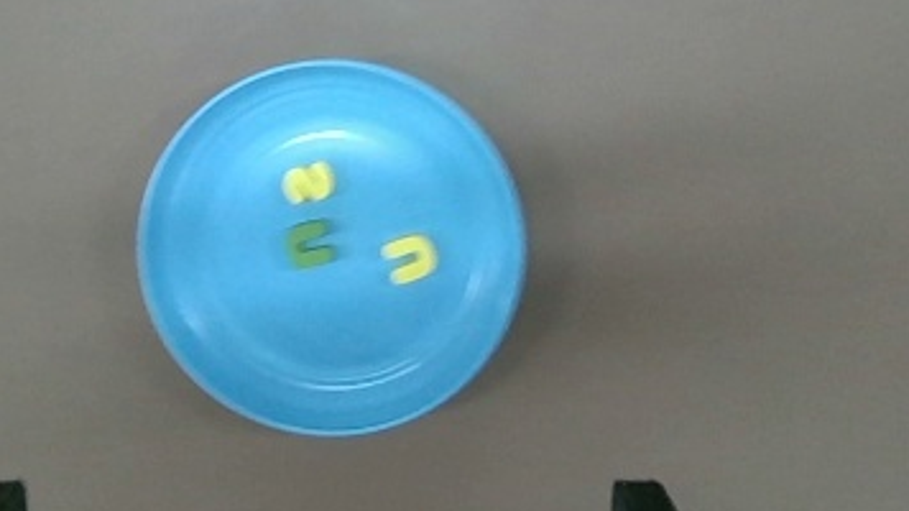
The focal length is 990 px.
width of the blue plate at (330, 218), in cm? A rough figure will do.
20
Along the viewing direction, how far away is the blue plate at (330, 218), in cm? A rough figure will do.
53
